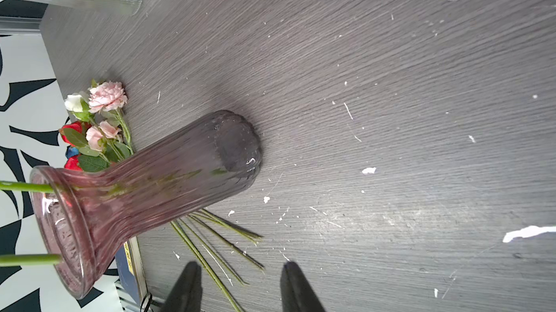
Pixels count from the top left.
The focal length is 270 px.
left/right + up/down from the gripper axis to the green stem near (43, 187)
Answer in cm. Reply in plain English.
The gripper should go 12.9 cm left and 2.8 cm down.
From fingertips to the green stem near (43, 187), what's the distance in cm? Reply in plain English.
About 15.4 cm.
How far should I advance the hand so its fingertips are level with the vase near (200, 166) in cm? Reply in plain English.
Roughly 15.9 cm ahead of the tips.
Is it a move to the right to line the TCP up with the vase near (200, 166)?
No.
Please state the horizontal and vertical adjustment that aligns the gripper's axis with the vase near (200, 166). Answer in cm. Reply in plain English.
In the gripper frame, pointing the fingers straight at the vase near (200, 166) calls for a shift of 4.0 cm left and 7.0 cm down.
